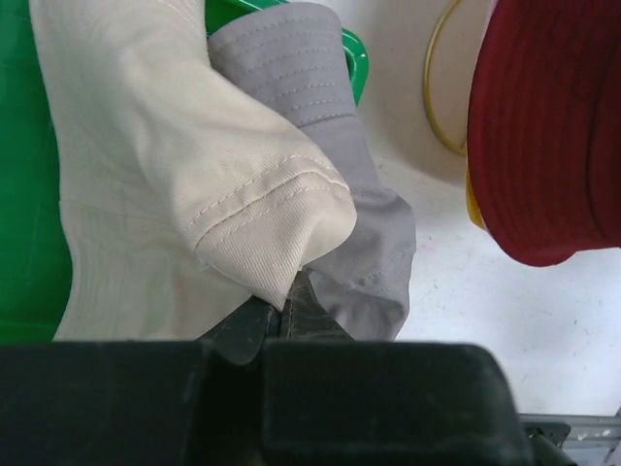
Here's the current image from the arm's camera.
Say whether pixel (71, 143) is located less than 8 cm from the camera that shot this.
No
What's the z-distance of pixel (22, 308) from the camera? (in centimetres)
24.7
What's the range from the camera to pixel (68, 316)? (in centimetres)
22.0
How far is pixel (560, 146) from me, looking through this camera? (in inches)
6.9
